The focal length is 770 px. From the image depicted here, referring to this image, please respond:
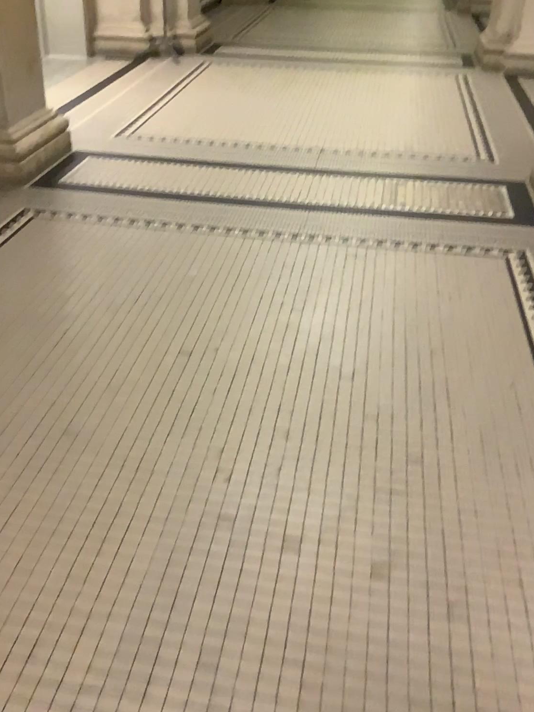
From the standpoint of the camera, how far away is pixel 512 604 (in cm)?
179

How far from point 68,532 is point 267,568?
0.51 meters

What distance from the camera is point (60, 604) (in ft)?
5.71

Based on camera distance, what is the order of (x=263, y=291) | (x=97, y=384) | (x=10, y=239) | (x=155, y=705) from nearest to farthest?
(x=155, y=705)
(x=97, y=384)
(x=263, y=291)
(x=10, y=239)

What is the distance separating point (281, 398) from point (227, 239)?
132 centimetres

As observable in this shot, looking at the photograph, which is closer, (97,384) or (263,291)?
(97,384)

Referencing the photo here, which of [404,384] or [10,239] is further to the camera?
[10,239]

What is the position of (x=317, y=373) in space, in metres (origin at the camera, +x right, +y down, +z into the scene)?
(0.17, 0.06, 2.61)

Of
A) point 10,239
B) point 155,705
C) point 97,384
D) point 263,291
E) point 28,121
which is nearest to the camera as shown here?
point 155,705

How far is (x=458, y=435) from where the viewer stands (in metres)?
2.34

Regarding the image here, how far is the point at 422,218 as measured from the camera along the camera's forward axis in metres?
3.90

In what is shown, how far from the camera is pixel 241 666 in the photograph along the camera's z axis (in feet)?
5.32

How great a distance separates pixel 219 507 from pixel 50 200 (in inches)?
98.7

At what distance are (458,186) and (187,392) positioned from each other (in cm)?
253

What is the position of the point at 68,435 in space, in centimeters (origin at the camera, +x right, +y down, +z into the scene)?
(-59, 23, 226)

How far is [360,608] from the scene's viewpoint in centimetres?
176

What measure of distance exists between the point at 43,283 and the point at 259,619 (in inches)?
74.5

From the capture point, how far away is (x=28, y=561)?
185 cm

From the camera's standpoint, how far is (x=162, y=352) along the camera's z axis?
8.84 ft

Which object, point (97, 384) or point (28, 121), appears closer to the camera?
point (97, 384)

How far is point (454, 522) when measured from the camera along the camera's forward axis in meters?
2.02

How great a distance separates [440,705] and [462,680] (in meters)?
0.08

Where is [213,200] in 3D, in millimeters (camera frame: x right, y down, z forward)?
(-286, -821, 4021)
